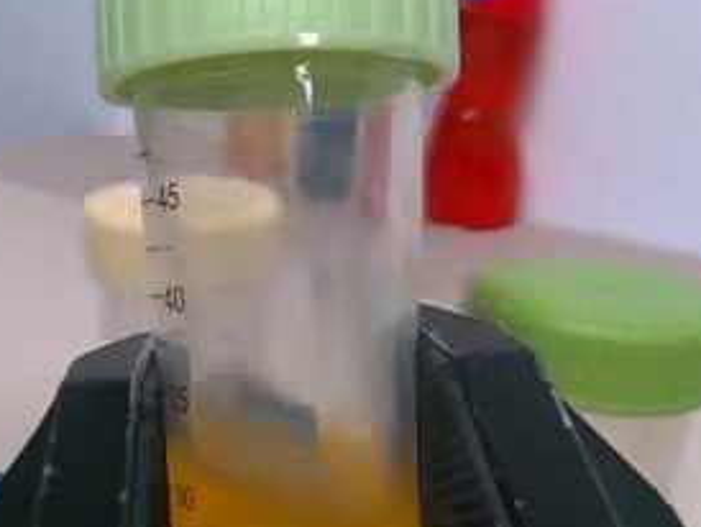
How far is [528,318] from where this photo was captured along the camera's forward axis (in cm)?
12.8

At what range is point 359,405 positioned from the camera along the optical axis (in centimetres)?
8.6

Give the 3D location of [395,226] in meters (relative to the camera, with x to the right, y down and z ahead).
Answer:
(0.003, -0.003, 0.087)

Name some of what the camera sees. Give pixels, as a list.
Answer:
- held yellow-orange tube (287, 367)

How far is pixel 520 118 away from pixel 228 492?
574 millimetres

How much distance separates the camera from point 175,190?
0.281ft

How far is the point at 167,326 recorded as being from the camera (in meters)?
0.09

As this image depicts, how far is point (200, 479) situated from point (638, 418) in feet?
0.20

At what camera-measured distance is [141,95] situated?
0.09 meters

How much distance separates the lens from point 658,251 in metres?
0.61

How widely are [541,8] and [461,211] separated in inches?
4.91

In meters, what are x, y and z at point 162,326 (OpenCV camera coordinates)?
(-0.017, 0.006, 0.090)

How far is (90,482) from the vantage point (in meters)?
0.07

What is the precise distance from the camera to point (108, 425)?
7.8cm
